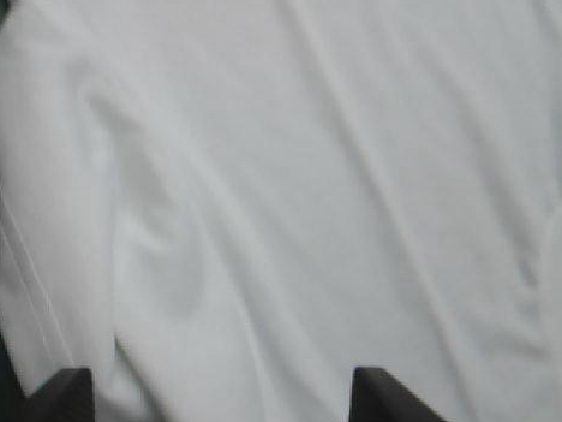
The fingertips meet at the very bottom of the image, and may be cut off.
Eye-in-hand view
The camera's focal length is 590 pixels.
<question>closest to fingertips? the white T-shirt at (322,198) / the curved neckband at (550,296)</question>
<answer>the white T-shirt</answer>
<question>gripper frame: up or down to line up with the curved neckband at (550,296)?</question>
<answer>down</answer>
